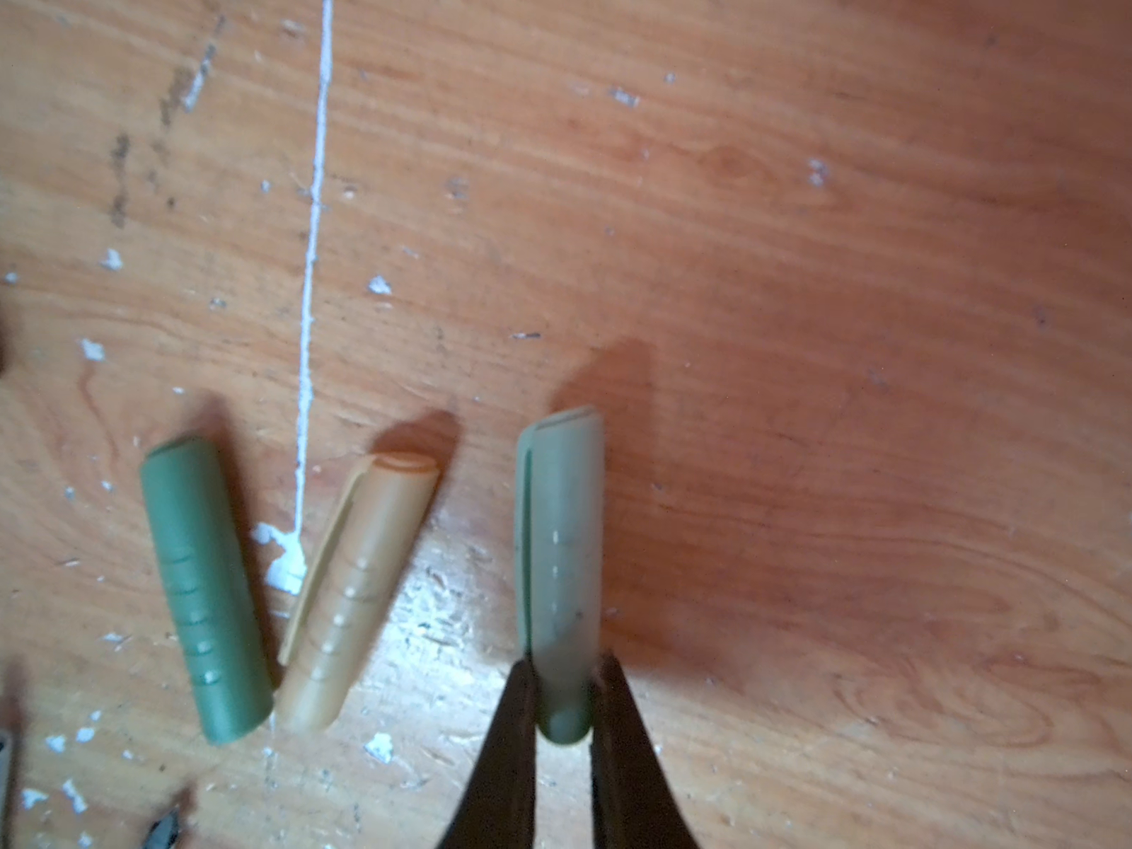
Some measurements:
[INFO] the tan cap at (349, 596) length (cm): 6
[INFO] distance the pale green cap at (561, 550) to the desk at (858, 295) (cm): 7
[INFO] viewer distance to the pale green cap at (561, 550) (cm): 8
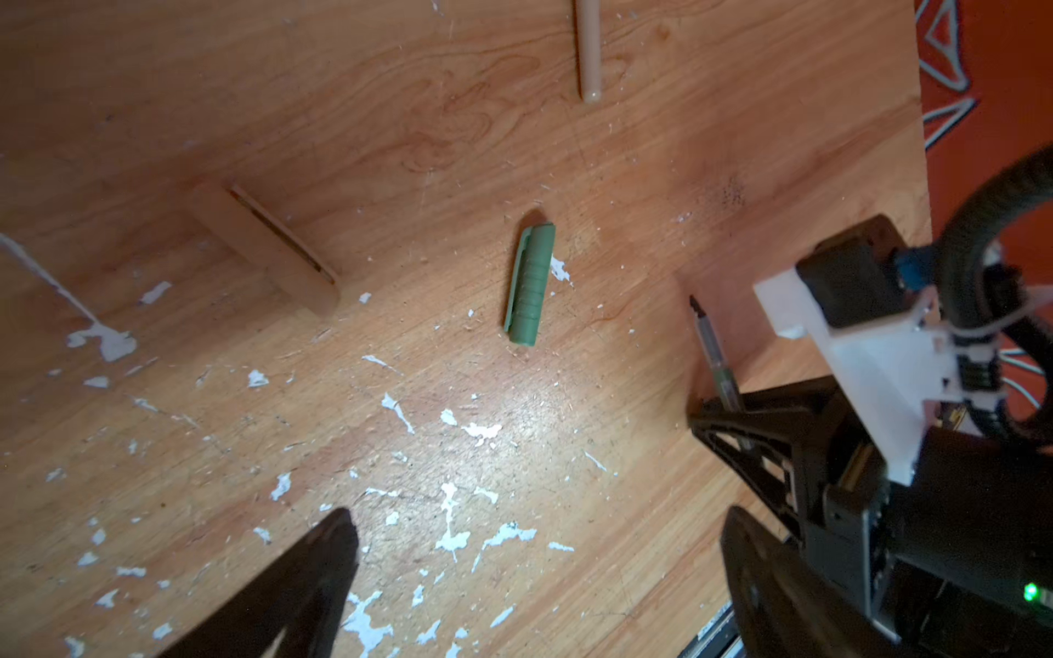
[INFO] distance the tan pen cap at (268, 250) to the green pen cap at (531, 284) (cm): 11
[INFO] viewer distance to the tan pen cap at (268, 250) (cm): 14
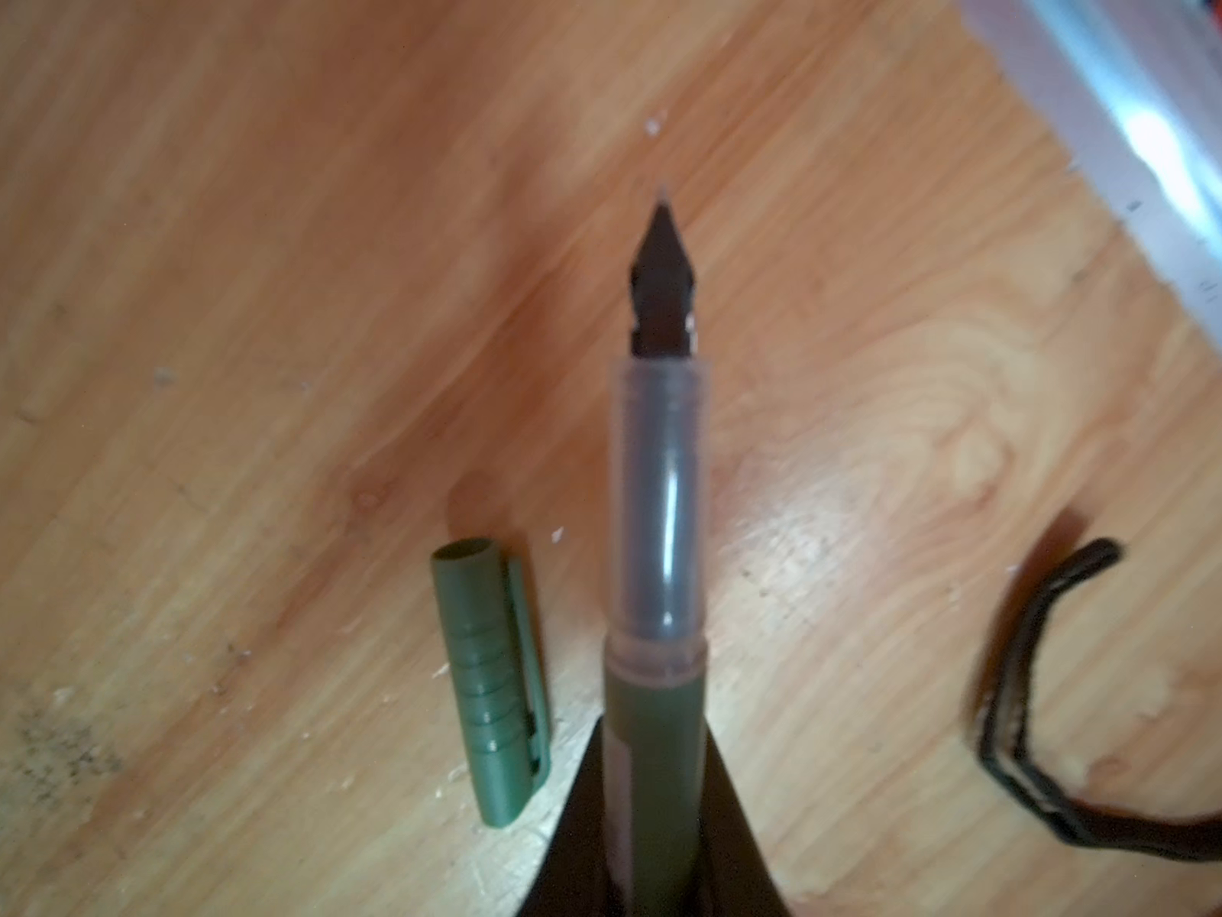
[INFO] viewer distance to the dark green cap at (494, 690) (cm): 10
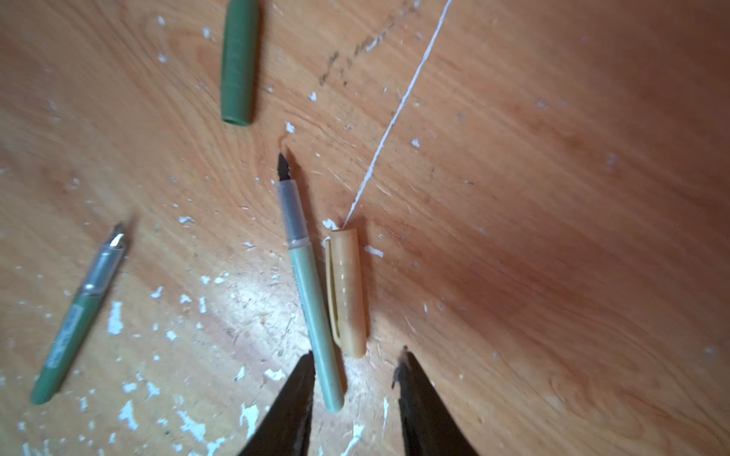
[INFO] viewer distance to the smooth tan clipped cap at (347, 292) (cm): 12
